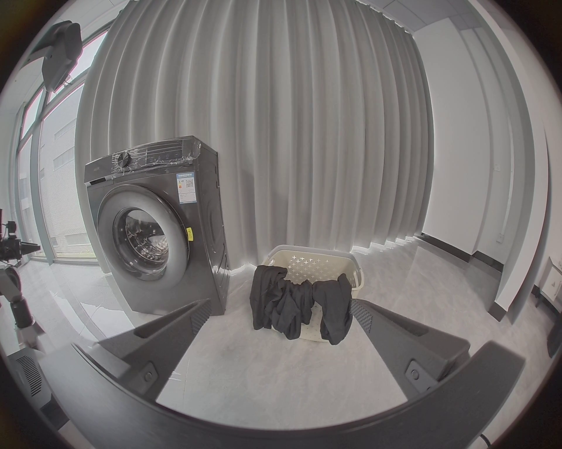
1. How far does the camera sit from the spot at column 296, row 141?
91.2 cm.
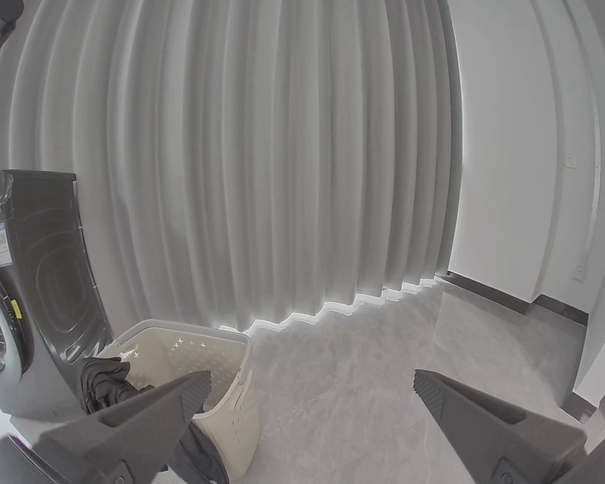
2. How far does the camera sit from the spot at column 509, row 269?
112.4 cm.
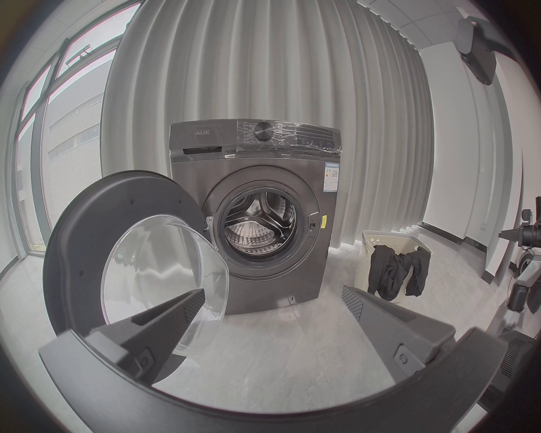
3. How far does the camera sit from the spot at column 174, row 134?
35.8 cm.
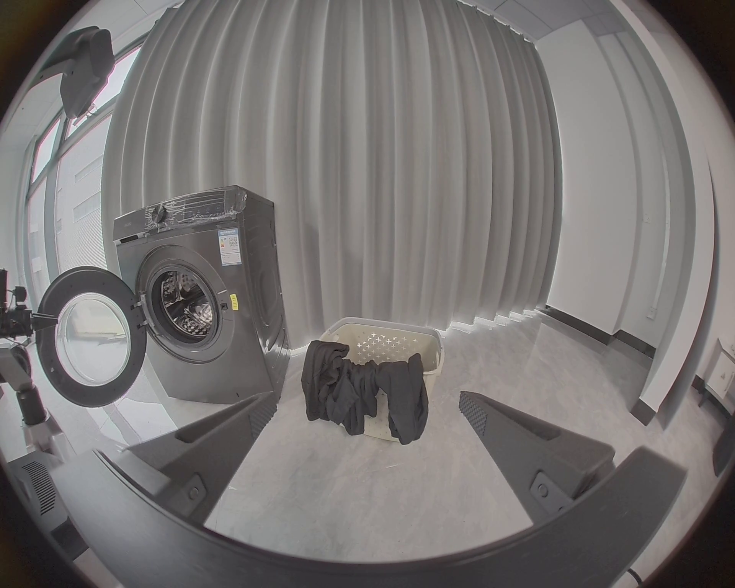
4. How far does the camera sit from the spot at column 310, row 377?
52.2 cm.
